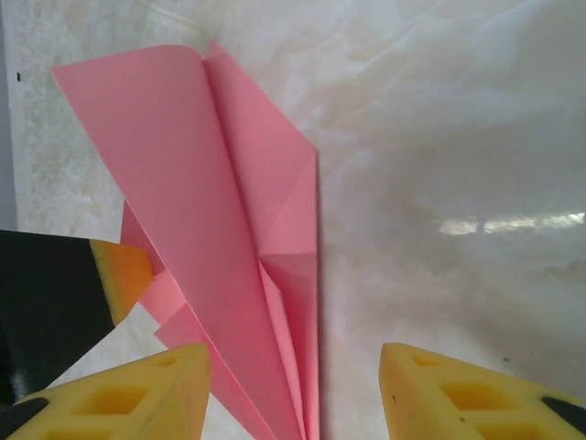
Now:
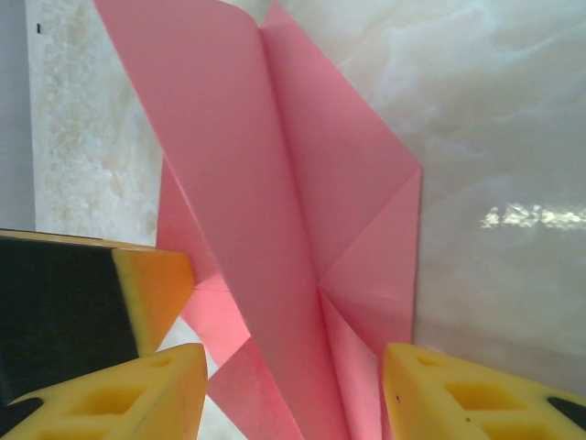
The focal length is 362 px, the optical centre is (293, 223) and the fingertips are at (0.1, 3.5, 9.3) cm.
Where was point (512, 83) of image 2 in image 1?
[363, 86]
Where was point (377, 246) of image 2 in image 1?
[292, 217]
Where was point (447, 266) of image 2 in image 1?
[339, 222]
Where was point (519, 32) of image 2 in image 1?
[363, 51]
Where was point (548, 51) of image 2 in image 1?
[381, 62]
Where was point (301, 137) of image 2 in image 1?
[237, 142]
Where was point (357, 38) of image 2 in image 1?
[268, 63]
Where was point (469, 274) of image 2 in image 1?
[353, 225]
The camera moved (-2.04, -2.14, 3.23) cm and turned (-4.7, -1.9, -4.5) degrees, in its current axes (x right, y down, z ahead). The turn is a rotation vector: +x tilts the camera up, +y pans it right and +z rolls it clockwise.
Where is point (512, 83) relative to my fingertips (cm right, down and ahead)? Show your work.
Same point in image 1: (363, 86)
Lens distortion: small
With the camera's turn undone = (363, 86) rotated by (4.7, 1.9, 4.5) degrees = (390, 56)
Shift in x = 390 - 512 = -122 px
Pixels from centre = 390 - 293 = 97 px
Depth = (focal length * move right - pixels from centre * move ahead) / shift = (362 * (-2.04) - 97 * 3.23) / (-122) = (-738.48 - 313.31) / (-122) = -1051.79 / (-122) = 8.6 cm
Right of the camera = (x - centre x) * depth / focal length = (512 - 293) * 8.6 / 362 = 5.2 cm
Down from the camera = (y - centre y) * depth / focal length = (83 - 223) * 8.6 / 362 = -3.3 cm
Offset = (right, down, depth) - fingertips = (5.2, -3.3, 8.6) - (0.1, 3.5, 9.3) = (5.1, -6.8, -0.7) cm
Between the fingers? no
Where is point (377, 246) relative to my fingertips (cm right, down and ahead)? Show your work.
Same point in image 1: (292, 217)
Lens distortion: small
With the camera's turn undone = (292, 217) rotated by (4.7, 1.9, 4.5) degrees = (306, 188)
Shift in x = 306 - 377 = -71 px
Pixels from centre = 306 - 293 = 13 px
Depth = (focal length * move right - pixels from centre * move ahead) / shift = (362 * (-2.04) - 13 * 3.23) / (-71) = (-738.48 - 41.99) / (-71) = -780.47 / (-71) = 11.0 cm
Right of the camera = (x - centre x) * depth / focal length = (377 - 293) * 11.0 / 362 = 2.6 cm
Down from the camera = (y - centre y) * depth / focal length = (246 - 223) * 11.0 / 362 = 0.7 cm
Offset = (right, down, depth) - fingertips = (2.6, 0.7, 11.0) - (0.1, 3.5, 9.3) = (2.5, -2.8, 1.7) cm
Between the fingers? no
